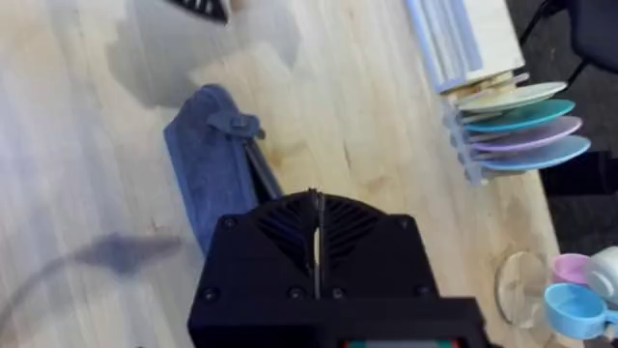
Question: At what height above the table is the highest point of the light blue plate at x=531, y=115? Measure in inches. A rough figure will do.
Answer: 5 inches

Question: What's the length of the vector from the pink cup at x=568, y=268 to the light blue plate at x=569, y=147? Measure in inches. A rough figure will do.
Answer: 7 inches

